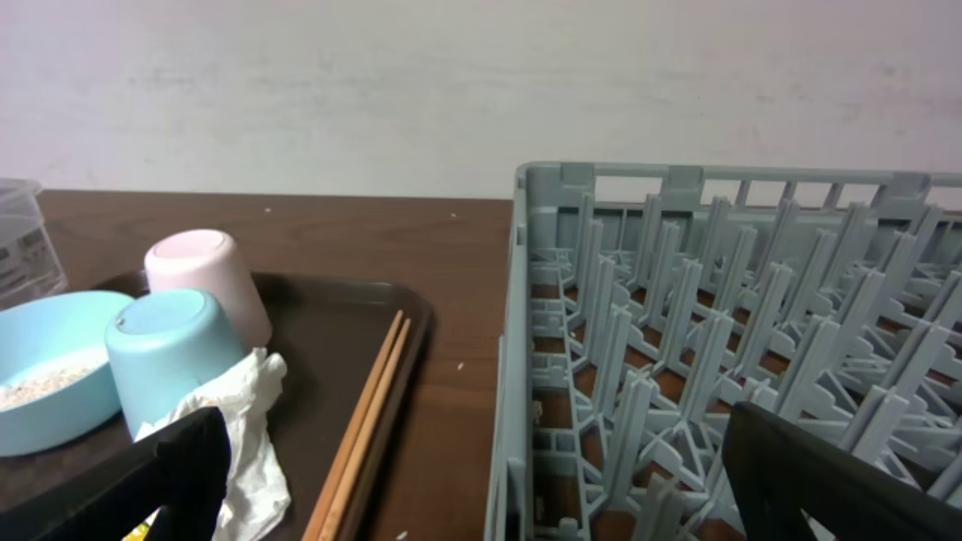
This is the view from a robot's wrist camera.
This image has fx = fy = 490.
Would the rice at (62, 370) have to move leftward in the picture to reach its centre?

no

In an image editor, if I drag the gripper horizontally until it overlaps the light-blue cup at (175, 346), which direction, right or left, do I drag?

left

